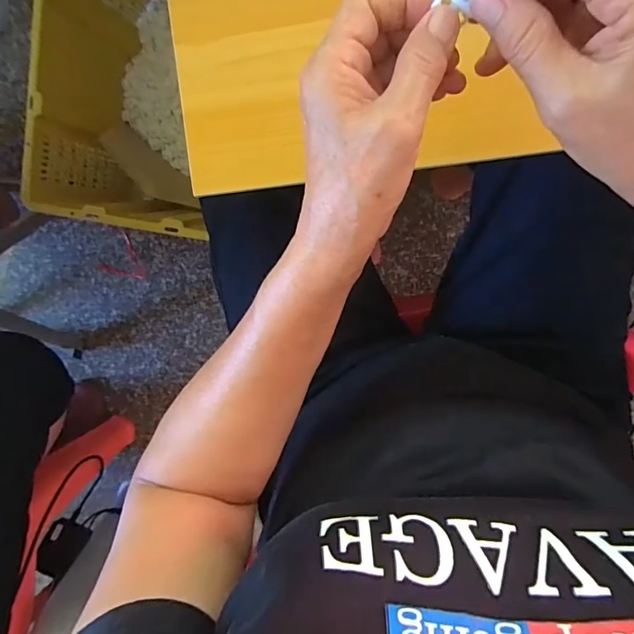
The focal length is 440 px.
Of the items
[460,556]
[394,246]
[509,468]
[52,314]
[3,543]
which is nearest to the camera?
[460,556]

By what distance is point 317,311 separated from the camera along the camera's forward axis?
245 mm

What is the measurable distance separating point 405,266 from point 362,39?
668mm

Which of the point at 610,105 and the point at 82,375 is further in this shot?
the point at 82,375

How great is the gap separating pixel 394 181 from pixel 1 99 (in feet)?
3.29

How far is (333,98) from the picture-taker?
0.19 meters

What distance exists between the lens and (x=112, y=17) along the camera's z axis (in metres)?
0.69

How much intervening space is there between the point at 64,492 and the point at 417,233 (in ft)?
2.41

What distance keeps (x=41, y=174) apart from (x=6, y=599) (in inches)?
22.92

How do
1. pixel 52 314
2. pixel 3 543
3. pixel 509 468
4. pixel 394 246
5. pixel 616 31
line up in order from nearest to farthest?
pixel 616 31 → pixel 509 468 → pixel 3 543 → pixel 394 246 → pixel 52 314

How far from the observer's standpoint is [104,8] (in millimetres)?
672

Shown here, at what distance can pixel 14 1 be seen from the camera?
79.3cm

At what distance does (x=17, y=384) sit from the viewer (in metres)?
0.64

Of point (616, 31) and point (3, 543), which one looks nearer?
point (616, 31)

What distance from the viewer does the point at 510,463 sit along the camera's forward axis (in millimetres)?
261

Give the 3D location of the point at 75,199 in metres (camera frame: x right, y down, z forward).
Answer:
(-0.406, -0.204, 0.730)

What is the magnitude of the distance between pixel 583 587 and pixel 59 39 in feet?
2.71

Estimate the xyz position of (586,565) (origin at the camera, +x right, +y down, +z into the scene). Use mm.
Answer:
(113, 101, 198)

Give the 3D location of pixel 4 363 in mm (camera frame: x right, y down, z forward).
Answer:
(-431, 56, 631)

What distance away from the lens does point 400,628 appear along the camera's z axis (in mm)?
181

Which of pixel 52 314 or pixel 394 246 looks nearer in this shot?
pixel 394 246

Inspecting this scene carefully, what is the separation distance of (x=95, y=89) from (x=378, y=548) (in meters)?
0.80

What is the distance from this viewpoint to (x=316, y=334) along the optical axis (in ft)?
0.87
